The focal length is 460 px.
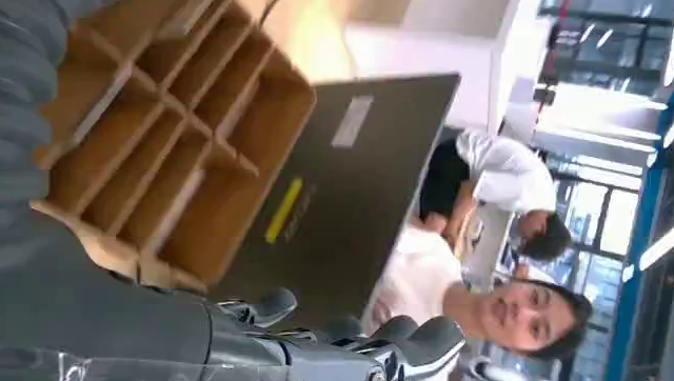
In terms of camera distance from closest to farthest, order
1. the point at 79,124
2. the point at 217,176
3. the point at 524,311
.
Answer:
the point at 79,124
the point at 217,176
the point at 524,311

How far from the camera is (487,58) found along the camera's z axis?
60.1cm

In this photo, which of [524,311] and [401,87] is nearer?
[401,87]

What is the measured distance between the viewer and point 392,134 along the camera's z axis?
1.467 ft

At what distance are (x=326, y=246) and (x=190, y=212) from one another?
0.400ft

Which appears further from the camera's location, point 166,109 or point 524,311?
point 524,311

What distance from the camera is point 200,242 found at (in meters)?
0.362

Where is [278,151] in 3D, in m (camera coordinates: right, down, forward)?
(-0.049, -0.033, 0.390)

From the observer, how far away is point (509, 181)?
5.577 feet

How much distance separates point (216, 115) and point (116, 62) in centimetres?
8.0

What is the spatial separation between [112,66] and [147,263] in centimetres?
13.4

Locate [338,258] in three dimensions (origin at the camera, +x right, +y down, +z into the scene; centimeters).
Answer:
(0.2, 6.0, 40.1)

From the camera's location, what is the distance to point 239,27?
0.363 m

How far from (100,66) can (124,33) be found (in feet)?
0.103

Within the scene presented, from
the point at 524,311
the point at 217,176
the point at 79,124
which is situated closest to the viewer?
the point at 79,124

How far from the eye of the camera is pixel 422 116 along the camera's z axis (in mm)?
438

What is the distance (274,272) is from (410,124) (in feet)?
0.629

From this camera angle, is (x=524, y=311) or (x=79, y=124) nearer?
(x=79, y=124)

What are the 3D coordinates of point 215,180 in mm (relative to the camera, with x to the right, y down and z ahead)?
(-101, -8, 383)

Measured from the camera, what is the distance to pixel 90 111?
281mm

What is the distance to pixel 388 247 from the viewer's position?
382 mm

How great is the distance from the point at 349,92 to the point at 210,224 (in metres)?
0.231

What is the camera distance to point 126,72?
298 mm
